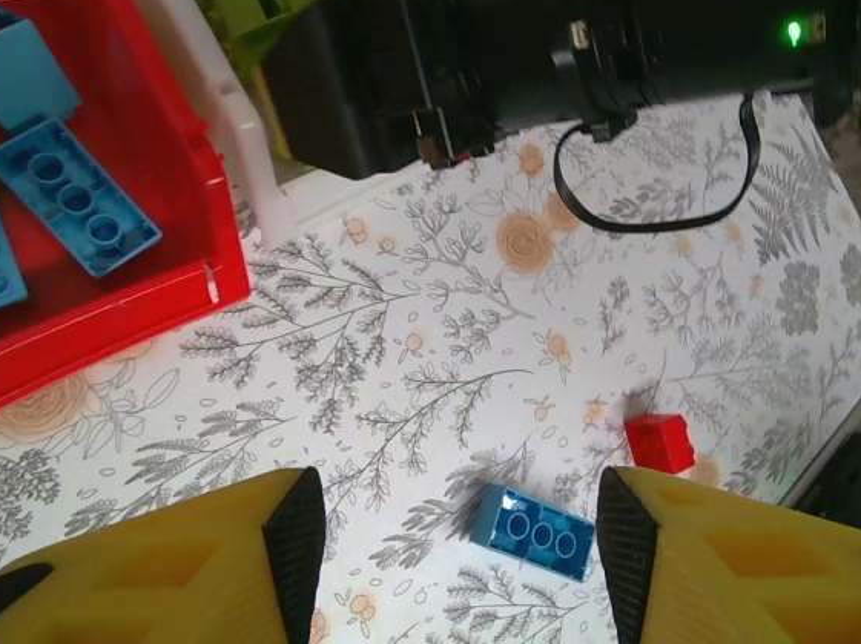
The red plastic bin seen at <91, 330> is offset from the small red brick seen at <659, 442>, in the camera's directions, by 10.2 in left, 3.1 in up and 5.1 in back.
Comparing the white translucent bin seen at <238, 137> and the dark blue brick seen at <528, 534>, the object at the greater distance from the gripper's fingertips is the dark blue brick.
